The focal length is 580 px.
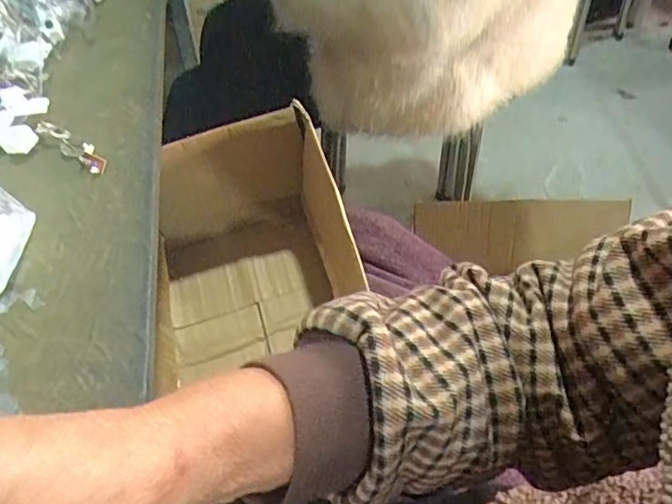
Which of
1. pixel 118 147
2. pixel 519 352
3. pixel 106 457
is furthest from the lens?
pixel 118 147

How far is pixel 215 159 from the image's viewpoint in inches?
21.77

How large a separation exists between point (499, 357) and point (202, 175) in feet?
1.236

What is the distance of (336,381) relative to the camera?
0.242 m

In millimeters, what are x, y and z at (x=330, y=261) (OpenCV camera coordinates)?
(-5, 8, 516)

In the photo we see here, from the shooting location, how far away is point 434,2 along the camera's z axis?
590 mm

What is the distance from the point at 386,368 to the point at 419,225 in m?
0.838

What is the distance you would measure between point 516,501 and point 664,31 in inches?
84.00

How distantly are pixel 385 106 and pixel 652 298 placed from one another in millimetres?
654

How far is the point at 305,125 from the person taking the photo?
532mm

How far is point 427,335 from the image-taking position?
27.0 cm

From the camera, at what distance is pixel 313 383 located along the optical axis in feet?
0.772

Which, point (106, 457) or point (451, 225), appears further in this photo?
point (451, 225)

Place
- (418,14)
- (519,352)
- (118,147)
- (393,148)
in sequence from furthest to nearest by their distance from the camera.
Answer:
(393,148) > (418,14) > (118,147) > (519,352)

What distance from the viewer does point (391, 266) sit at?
24.58 inches

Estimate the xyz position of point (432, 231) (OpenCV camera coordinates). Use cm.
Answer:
(17.5, -3.7, 106.2)

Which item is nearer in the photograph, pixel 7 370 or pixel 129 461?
pixel 129 461

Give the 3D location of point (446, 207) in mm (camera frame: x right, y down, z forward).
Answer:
(189, -76, 1000)

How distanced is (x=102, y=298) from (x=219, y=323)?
0.796 feet

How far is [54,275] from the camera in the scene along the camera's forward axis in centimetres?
35.9

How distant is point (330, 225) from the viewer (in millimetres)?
491

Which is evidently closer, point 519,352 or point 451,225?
point 519,352

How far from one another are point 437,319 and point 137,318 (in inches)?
6.84
